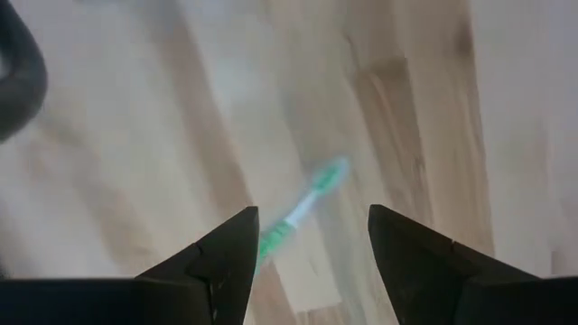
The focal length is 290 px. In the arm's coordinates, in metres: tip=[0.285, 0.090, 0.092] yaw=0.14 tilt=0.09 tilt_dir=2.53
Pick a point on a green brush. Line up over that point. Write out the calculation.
Green brush: at (302, 209)
Going straight down, the gripper lands at: (315, 150)
Gap right in the picture ~ -0.009 m
Gap up in the picture ~ -0.047 m
Picture right, in the arm's axes = (cos(yaw), sin(yaw)) = (cos(0.14), sin(0.14)) = (0.990, 0.140)
Picture up, in the arm's axes = (-sin(yaw), cos(yaw)) = (-0.140, 0.990)
Move = gap right * picture right + gap up * picture up = -0.009 * (0.990, 0.140) + (-0.047) * (-0.140, 0.990) = (-0.002, -0.048) m
New position = tip + move = (0.285, 0.090) + (-0.002, -0.048) = (0.283, 0.042) m
Length of the move = sqrt((-0.002)**2 + (-0.048)**2) = 0.048 m
Lined up to begin with (within 0.02 m)? 0.048 >= 0.02, so no
